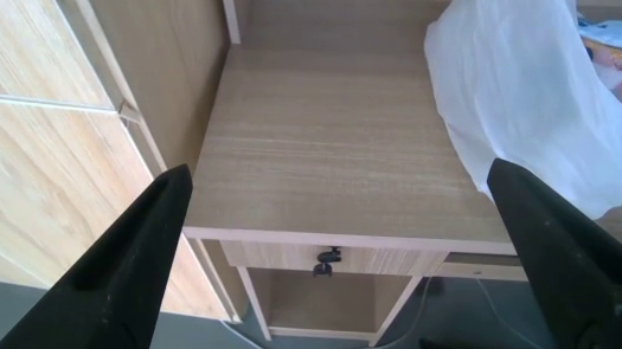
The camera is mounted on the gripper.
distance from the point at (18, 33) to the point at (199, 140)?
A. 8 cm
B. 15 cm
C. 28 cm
C
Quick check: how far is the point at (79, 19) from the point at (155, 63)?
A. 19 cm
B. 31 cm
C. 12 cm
C
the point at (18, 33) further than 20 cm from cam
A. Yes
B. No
A
